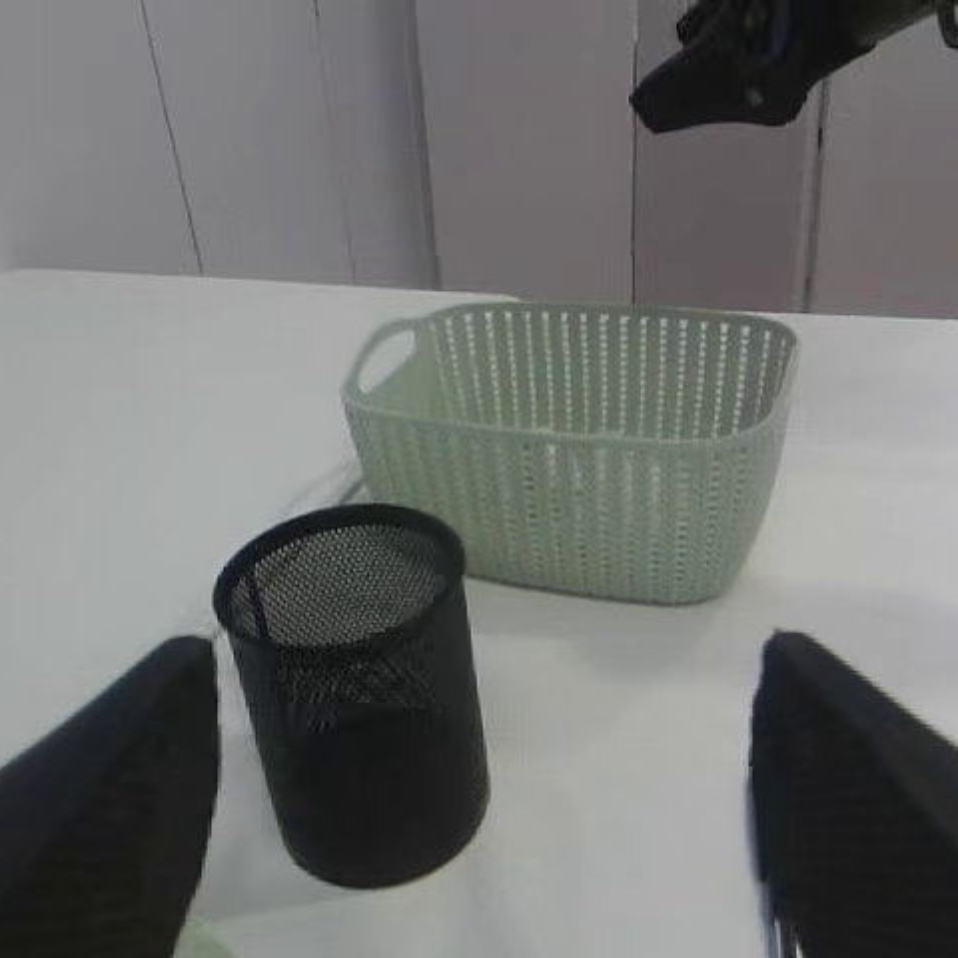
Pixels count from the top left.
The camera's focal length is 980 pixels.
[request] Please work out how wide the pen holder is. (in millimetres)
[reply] 76
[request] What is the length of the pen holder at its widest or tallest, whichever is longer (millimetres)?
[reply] 133
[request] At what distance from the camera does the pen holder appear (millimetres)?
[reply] 301
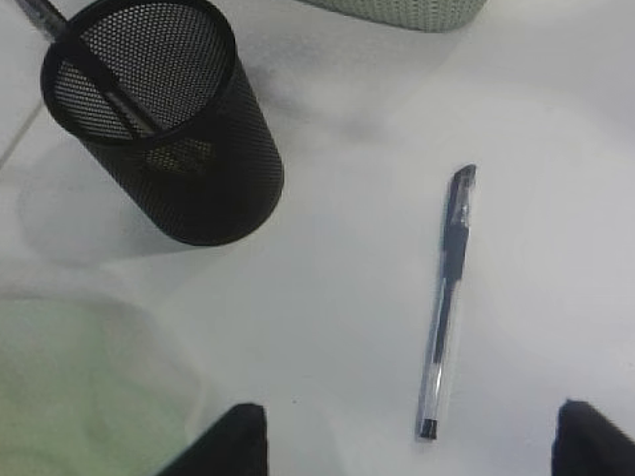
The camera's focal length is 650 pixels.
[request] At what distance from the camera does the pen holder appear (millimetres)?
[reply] 350
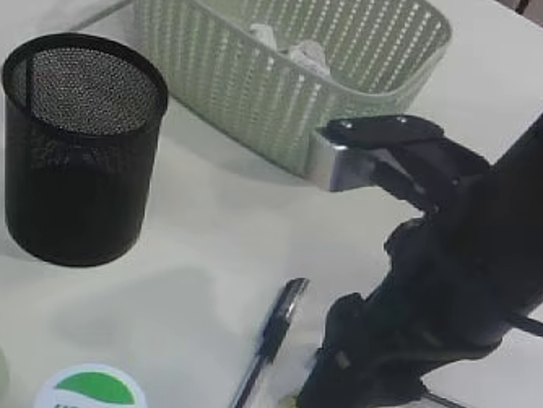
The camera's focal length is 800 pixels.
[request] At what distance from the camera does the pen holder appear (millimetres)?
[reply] 401
